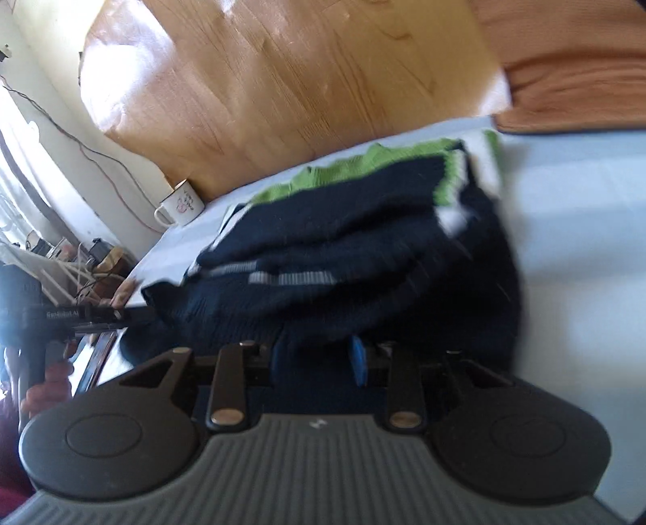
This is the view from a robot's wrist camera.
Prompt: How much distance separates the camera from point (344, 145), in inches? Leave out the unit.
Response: 15.7

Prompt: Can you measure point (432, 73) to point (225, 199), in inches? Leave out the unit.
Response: 17.9

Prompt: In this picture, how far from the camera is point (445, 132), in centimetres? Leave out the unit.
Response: 30.6

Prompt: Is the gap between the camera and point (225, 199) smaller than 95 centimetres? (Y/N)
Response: Y

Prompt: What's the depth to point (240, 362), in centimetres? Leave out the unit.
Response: 8.0

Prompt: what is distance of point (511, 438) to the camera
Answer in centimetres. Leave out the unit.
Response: 4.2

